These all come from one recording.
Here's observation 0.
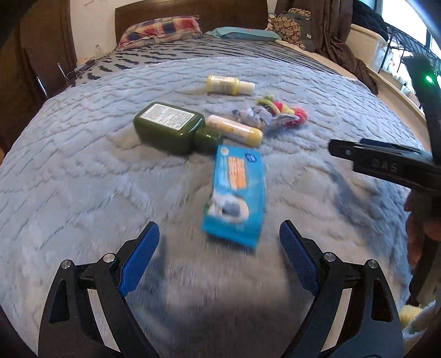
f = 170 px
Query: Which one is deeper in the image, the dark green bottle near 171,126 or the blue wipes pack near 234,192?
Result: The dark green bottle lies farther out.
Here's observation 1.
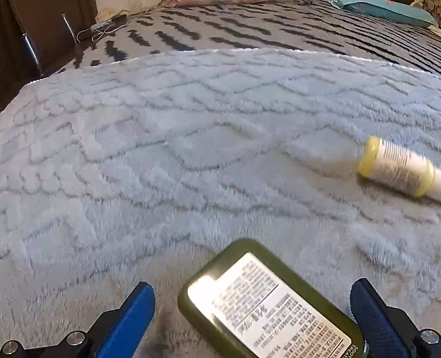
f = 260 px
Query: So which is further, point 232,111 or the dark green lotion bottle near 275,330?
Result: Point 232,111 is farther.
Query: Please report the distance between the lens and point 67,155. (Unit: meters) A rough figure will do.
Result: Looks like 0.23 m.
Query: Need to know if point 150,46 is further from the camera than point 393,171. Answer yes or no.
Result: Yes.
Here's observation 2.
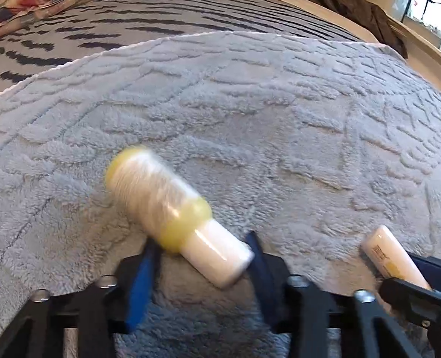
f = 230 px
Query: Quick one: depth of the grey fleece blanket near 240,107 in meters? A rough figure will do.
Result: The depth is 0.19 m.
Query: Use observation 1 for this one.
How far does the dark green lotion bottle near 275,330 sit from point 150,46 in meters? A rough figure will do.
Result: Best guess: 0.67 m.
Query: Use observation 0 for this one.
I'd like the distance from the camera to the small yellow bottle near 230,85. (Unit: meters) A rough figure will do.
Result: About 0.25 m.
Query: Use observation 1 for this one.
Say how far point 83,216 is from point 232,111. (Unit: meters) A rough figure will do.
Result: Just about 0.17 m.
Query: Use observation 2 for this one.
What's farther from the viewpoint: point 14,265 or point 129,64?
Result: Point 129,64 is further away.
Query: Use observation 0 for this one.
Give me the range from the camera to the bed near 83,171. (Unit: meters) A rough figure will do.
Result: Estimated at 0.15 m.
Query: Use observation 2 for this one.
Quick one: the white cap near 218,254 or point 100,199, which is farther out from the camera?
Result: Point 100,199, by depth.
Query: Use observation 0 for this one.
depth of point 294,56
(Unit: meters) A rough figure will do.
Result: Looks like 0.74 m.
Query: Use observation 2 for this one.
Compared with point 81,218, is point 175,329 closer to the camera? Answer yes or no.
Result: Yes.
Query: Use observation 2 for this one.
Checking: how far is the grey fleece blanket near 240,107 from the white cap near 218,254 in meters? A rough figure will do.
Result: approx 0.13 m
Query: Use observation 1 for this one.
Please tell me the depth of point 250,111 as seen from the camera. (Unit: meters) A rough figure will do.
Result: I'd estimate 0.25 m.
